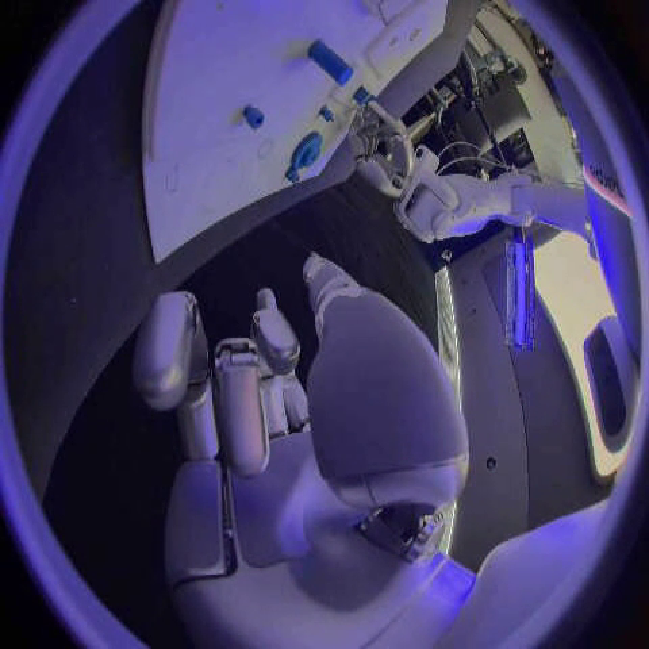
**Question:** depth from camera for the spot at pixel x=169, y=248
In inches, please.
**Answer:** 6.1 inches

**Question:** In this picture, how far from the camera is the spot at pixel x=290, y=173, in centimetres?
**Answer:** 26.4 centimetres

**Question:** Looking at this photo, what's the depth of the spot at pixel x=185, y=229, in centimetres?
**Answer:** 16.2 centimetres

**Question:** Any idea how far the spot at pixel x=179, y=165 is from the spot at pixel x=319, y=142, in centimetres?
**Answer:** 22.6 centimetres

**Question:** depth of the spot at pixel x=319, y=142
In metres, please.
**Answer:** 0.239 metres

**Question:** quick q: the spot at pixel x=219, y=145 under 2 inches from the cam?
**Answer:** no

